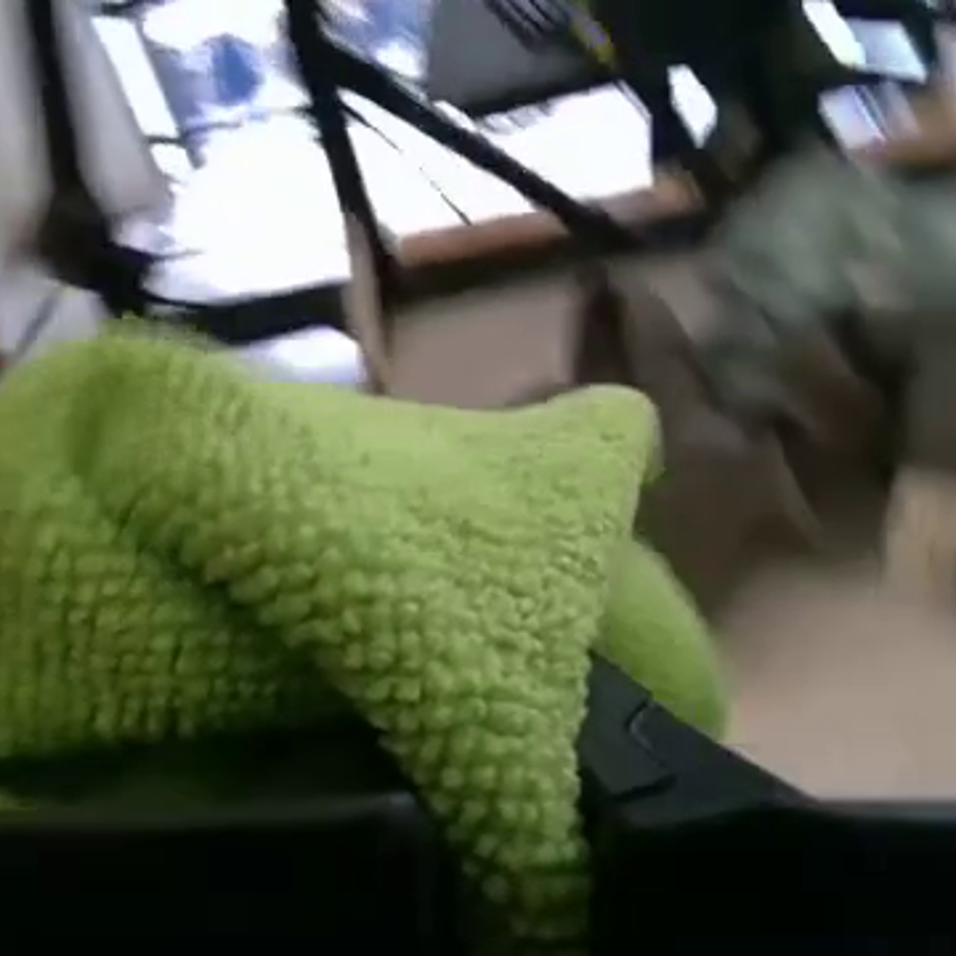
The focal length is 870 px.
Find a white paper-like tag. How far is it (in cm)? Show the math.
Position in the image: (928, 521)
Edge pixels: (916, 593), (940, 473)
Size in the image = √((940 − 916)² + (593 − 473)²) = 122 px
Real size ≈ 6.6 cm
Distance = focal length × real size ÷ size in the image = 870 × 6.6 ÷ 122 = 47.1 cm
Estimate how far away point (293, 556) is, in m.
0.070
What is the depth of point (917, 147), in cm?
75.5
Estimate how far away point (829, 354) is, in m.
0.507
